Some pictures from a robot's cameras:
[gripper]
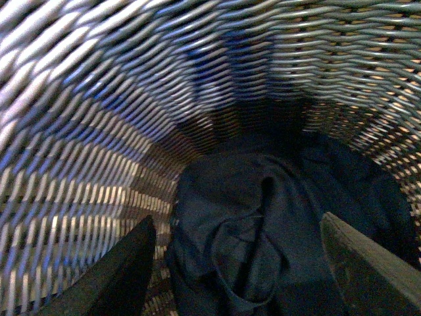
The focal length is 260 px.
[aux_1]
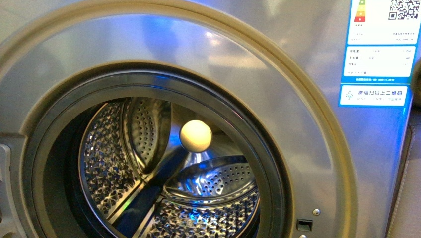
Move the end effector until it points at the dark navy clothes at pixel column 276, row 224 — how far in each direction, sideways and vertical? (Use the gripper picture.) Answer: Translate 5.2 centimeters to the right and 10.0 centimeters down.
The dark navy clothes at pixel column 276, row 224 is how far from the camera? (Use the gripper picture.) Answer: Looks like 23.8 centimeters.
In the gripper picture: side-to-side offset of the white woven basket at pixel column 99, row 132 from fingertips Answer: 9.4 centimeters to the left, more or less.
